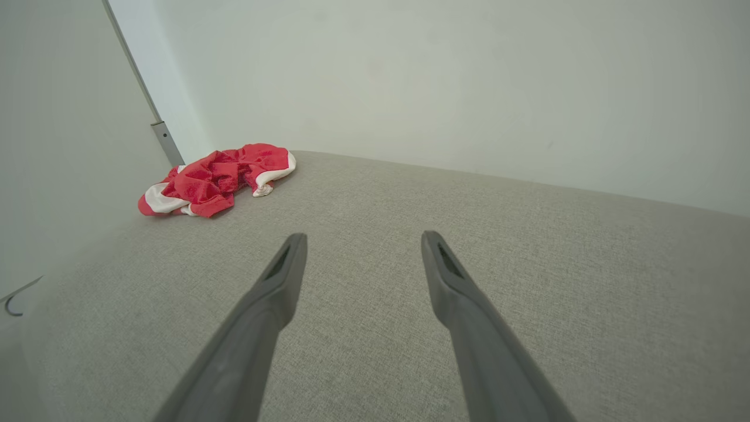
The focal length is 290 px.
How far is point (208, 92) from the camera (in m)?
0.913
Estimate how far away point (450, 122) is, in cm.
55.5
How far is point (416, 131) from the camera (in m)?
0.604
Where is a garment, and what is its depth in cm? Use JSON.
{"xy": [201, 183], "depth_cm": 37.2}
